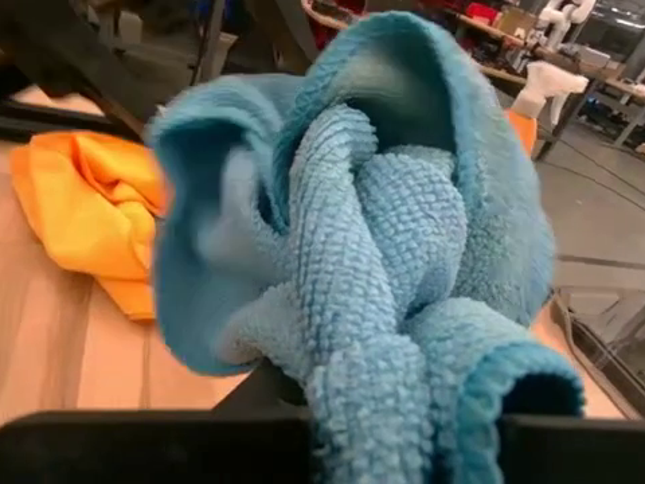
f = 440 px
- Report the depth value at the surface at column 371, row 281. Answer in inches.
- 2.7 in.
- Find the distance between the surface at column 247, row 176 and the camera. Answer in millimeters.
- 95 mm.
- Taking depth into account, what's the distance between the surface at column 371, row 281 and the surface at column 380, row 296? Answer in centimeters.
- 0.3 cm.
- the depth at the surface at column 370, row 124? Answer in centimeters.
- 8.8 cm.
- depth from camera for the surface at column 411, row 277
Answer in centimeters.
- 7.2 cm.
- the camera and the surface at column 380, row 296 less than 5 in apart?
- Yes.
